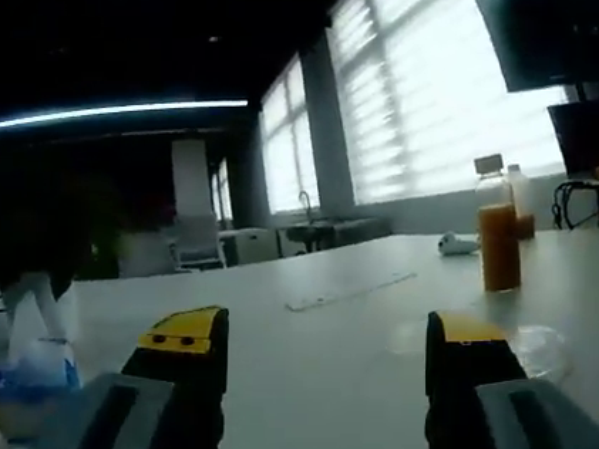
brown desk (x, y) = not in frame
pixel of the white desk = (323, 326)
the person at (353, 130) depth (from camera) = not in frame
